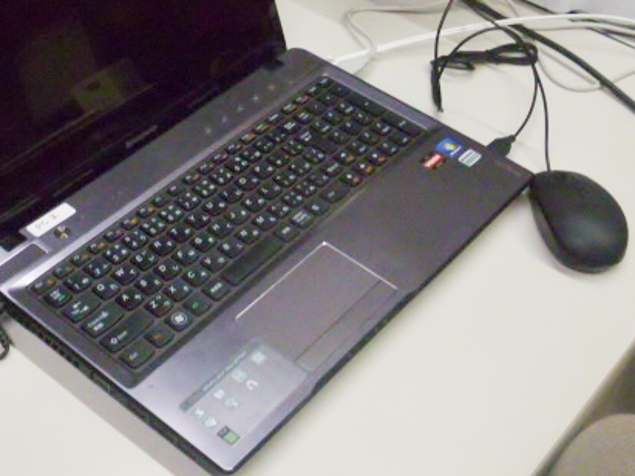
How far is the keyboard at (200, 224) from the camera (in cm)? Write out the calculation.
Edges: (80, 331), (382, 107)
True size ≈ 29.2 cm
Apparent size = √((382 − 80)² + (331 − 107)²) = 376 px
Focal length ≈ 1110 px
Depth = focal length × true size / apparent size = 1110 × 29.2 / 376 = 86.2 cm
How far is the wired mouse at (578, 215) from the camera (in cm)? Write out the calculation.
Edges: (579, 173), (579, 272)
True size ≈ 7.8 cm
Apparent size = 272 − 173 = 99 px
Depth = focal length × true size / apparent size = 1110 × 7.8 / 99 = 87.5 cm
